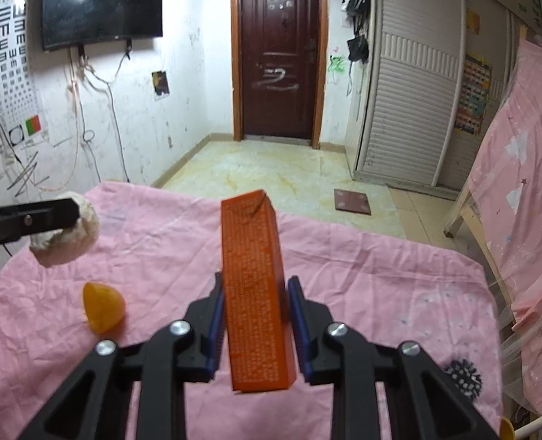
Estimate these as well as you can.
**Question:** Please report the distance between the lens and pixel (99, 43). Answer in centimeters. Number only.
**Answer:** 81.0

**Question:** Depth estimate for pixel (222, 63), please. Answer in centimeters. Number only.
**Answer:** 209.0

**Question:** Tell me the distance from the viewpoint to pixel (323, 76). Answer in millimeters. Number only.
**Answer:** 2031

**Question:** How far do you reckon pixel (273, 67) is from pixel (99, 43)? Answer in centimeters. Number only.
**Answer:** 171.9

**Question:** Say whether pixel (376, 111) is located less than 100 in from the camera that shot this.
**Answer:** yes

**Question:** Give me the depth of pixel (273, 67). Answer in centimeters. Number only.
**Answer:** 213.6

